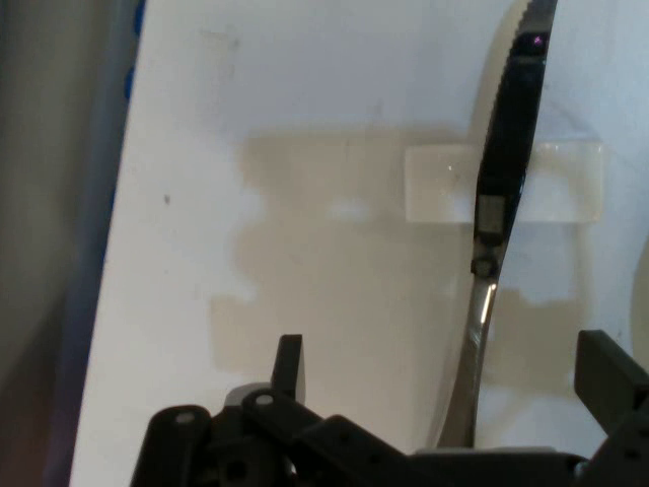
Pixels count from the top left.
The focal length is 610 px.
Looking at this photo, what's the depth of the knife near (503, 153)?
23.0cm
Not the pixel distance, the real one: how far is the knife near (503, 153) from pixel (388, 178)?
5.3cm
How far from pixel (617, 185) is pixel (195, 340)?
20.0cm
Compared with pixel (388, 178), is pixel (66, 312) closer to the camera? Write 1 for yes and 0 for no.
0
